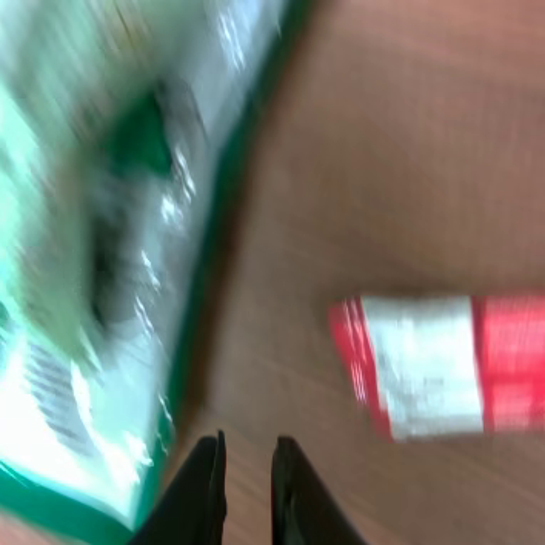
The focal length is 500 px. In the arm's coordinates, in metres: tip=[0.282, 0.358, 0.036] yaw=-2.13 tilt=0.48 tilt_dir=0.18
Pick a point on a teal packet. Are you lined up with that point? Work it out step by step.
Teal packet: at (42, 433)
Where the gripper would land: (306, 385)
Error right in the image ≈ -0.084 m
Error up in the image ≈ -0.022 m
Image right, in the arm's axes = (cos(yaw), sin(yaw)) = (cos(-2.13), sin(-2.13)) = (-0.531, -0.848)
Image up, in the arm's axes = (-sin(yaw), cos(yaw)) = (0.848, -0.531)
Move = error right * image right + error up * image up = -0.084 * (-0.531, -0.848) + (-0.022) * (0.848, -0.531) = (0.026, 0.083) m
Target = tip + move = (0.282, 0.358) + (0.026, 0.083) = (0.308, 0.441) m
Length of the move = sqrt(0.026^2 + 0.083^2) = 0.087 m
Lined up (within 0.02 m)? 0.087 >= 0.02, so no
